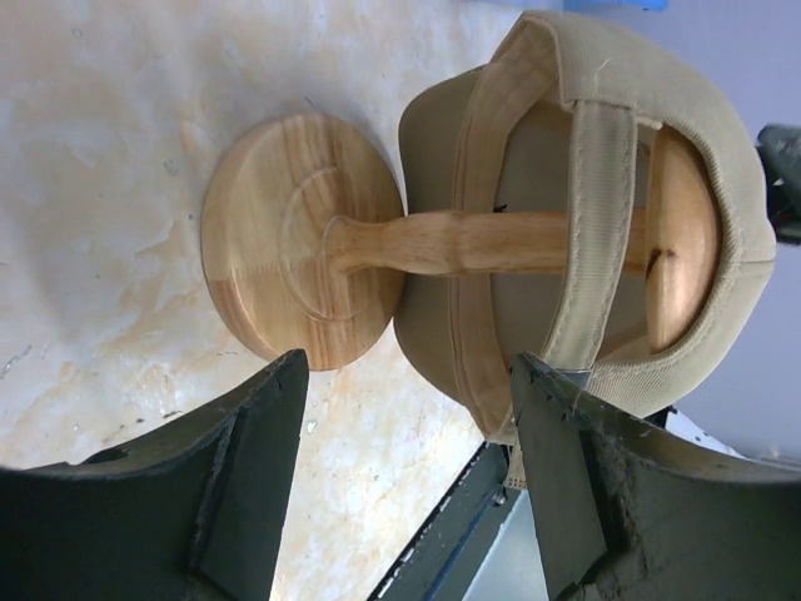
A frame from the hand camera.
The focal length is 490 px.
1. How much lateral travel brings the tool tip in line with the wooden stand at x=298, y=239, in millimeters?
left: 61
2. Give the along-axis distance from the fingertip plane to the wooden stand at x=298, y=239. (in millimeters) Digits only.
115
